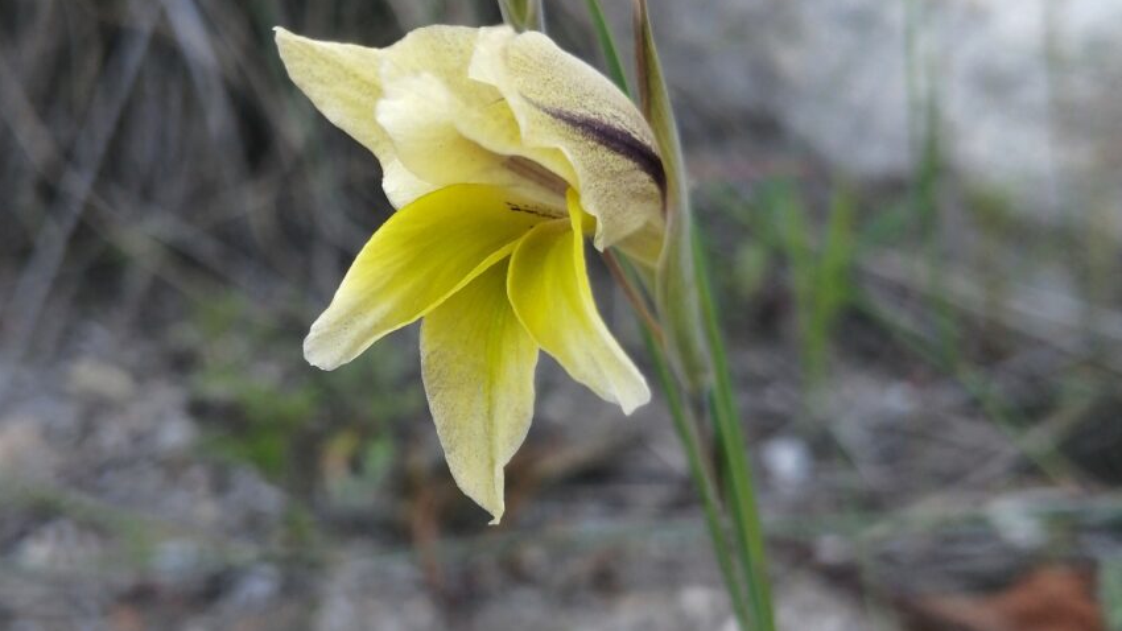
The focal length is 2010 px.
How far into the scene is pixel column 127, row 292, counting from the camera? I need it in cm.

54.1 centimetres

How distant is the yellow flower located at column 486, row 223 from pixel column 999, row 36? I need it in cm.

26.1 centimetres

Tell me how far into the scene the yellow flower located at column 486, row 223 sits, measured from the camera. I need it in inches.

9.1 inches

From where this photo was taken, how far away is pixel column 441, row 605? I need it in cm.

42.3 centimetres

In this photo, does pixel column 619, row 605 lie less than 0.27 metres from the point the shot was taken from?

No

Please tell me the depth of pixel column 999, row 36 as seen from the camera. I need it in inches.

18.0 inches

